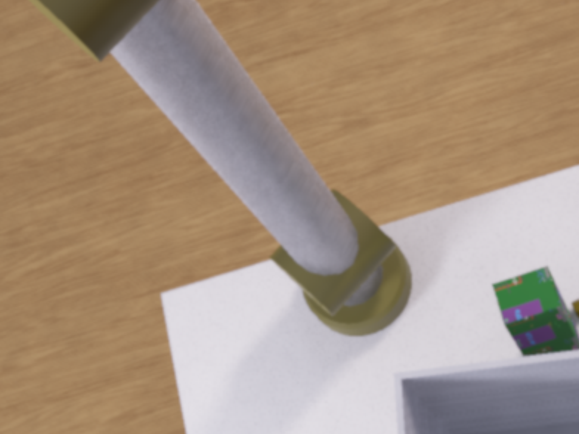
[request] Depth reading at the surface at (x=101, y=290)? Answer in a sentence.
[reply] Relative to the camera, the surface at (x=101, y=290) sits at a depth of 8 feet.
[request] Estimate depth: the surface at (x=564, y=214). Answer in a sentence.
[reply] The range from the camera to the surface at (x=564, y=214) is 5 feet.
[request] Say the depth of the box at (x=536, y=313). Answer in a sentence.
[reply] The box at (x=536, y=313) has a depth from the camera of 4 feet.
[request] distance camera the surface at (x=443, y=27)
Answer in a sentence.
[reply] From where the picture was taken, the surface at (x=443, y=27) is about 8 feet away.
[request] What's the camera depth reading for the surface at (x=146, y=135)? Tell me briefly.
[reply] The depth of the surface at (x=146, y=135) is 8 feet.
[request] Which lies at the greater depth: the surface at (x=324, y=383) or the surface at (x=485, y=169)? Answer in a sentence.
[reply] Of the surface at (x=324, y=383) and the surface at (x=485, y=169), the one farther from the camera is the surface at (x=485, y=169).
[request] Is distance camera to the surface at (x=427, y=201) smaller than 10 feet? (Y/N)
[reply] Y
